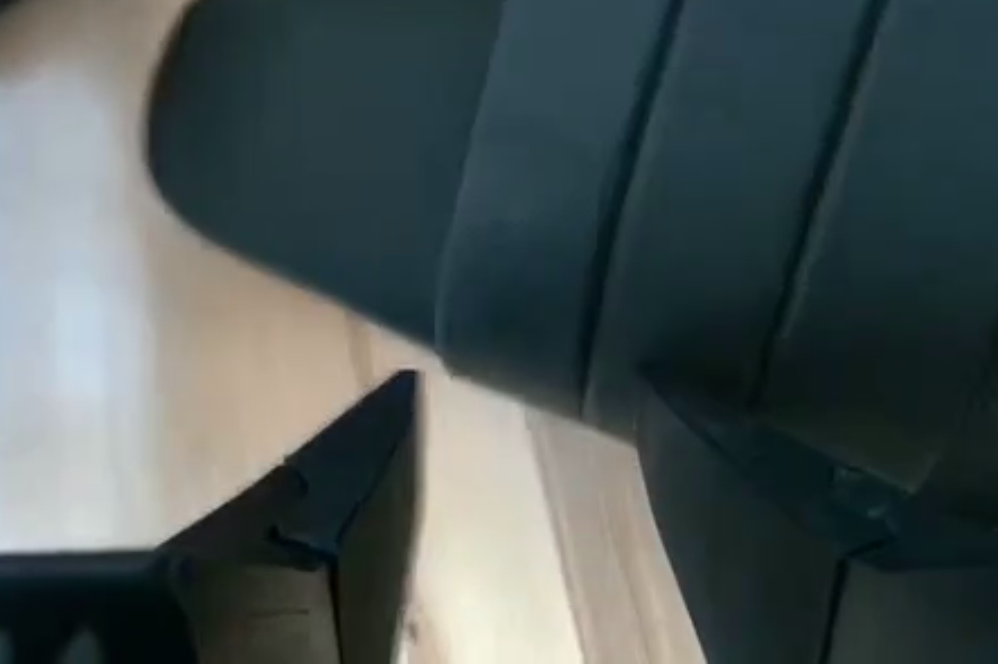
[request] How far laterally do the gripper fingers have to travel to be aligned with the textured footbed at (325,64) in inches?
[reply] For the textured footbed at (325,64): 1.8 inches to the left.
[request] How far in front of the tool tip does the textured footbed at (325,64) sit along the approach axis, ignoring sideways offset in inches?
[reply] Still 4.2 inches.
[request] From the hand camera, give the textured footbed at (325,64)'s vertical offset from the gripper centerline. (in inches)
[reply] Go 1.5 inches up.
